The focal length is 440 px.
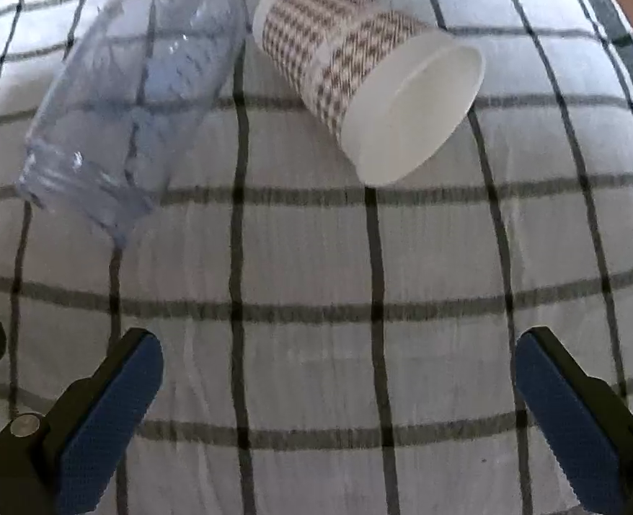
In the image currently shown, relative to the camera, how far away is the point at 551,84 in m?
0.218

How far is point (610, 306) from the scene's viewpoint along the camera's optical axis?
18.4 centimetres

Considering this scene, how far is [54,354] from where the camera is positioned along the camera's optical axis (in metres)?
0.177

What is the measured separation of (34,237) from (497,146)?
0.240m

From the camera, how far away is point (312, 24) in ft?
0.534

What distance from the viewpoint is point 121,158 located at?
5.77 inches

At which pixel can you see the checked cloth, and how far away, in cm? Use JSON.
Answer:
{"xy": [331, 259], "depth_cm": 19.1}

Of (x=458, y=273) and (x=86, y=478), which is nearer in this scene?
(x=86, y=478)

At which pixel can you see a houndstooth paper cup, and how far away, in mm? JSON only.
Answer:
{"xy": [374, 78], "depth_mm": 146}

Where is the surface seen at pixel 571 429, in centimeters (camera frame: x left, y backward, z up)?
(-5.2, -7.6, -3.7)

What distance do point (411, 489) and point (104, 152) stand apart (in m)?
0.176

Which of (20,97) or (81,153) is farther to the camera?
(20,97)

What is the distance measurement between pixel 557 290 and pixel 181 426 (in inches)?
6.99

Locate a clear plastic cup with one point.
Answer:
(136, 100)

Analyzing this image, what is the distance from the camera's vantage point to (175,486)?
163 mm

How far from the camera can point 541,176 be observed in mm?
202

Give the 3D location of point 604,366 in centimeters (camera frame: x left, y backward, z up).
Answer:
(-13.6, -17.6, -5.6)

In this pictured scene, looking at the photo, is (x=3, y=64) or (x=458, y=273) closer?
(x=458, y=273)

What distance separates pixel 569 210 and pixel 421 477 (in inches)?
5.71

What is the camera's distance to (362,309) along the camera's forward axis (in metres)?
0.185
